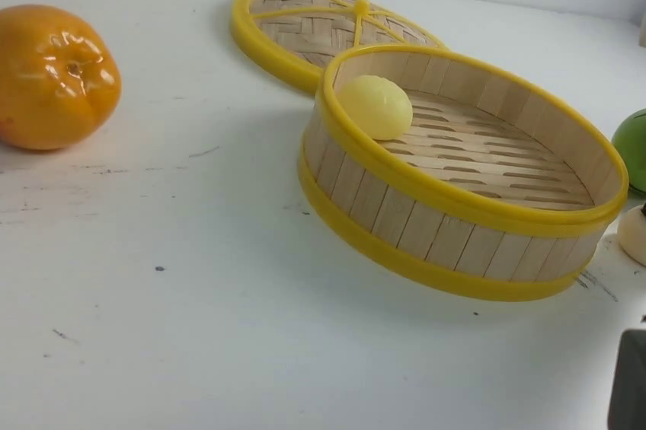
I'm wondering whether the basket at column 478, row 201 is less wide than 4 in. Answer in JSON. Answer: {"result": false}
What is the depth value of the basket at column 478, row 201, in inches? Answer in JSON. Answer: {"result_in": 15.0}
